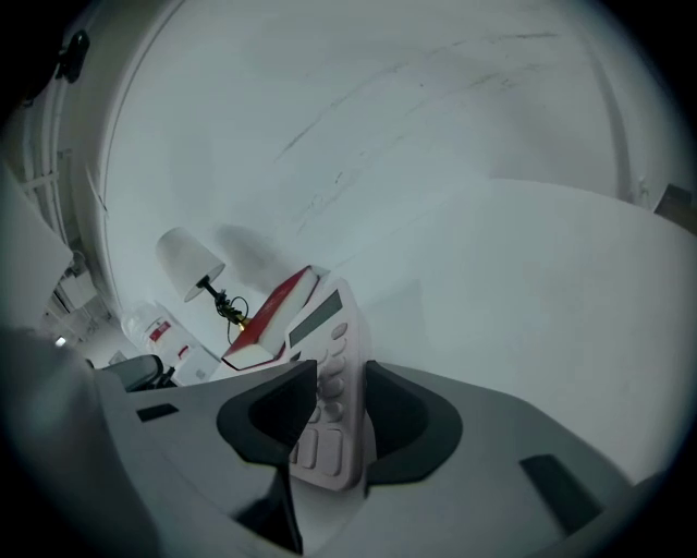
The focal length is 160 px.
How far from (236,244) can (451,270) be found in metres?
0.539

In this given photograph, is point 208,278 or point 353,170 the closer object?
point 353,170

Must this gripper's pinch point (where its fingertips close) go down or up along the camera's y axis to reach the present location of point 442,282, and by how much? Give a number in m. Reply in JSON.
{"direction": "up", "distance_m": 0.047}

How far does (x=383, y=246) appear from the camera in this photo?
13.86 inches

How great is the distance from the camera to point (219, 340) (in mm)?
748

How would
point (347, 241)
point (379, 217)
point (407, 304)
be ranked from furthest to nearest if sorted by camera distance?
point (347, 241) → point (379, 217) → point (407, 304)

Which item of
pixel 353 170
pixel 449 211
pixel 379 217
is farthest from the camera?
pixel 379 217

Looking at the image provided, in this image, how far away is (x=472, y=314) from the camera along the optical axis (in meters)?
0.135

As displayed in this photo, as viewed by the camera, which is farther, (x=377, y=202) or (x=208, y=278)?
(x=208, y=278)

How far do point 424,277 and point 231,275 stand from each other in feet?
1.910

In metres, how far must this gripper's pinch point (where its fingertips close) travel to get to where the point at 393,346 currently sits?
0.090

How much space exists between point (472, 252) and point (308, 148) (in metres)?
0.370

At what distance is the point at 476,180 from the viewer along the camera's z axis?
279mm

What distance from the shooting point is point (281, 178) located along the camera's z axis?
33.7cm

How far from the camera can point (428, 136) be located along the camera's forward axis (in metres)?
0.257

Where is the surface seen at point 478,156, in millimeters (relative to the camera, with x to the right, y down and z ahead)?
(285, -266, 253)

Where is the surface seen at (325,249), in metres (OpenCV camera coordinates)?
(-0.059, -0.075, 0.414)

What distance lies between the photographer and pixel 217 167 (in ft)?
1.074

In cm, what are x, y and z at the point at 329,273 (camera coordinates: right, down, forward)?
(-5.1, -1.4, 44.4)

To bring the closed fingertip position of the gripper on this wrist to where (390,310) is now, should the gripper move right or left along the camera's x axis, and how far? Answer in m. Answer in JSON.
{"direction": "right", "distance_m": 0.063}

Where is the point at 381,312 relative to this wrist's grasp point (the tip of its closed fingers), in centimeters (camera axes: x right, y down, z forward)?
(5.3, -0.6, 11.4)

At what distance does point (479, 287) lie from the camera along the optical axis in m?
0.147

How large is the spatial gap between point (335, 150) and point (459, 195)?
28.3 centimetres

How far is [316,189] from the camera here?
0.344 meters

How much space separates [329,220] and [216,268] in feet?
1.080

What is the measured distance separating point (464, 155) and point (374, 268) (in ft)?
1.050

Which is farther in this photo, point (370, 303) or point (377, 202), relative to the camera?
point (377, 202)
